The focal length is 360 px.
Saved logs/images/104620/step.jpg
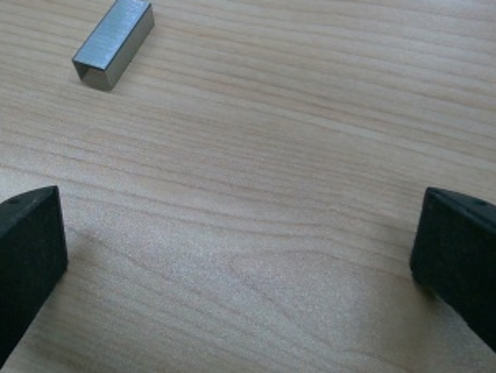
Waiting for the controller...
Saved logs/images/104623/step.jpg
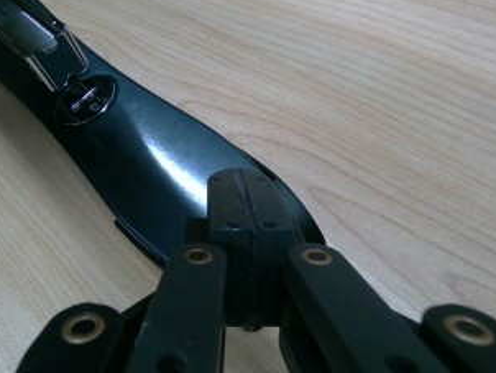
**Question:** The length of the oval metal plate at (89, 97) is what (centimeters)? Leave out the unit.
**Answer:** 2.7

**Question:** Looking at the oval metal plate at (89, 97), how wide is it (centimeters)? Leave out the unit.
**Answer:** 1.5

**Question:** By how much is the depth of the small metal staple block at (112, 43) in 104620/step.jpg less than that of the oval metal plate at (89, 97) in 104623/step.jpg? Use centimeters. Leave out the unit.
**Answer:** 2.8

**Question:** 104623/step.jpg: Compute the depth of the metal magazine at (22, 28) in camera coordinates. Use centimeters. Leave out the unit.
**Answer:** 12.9

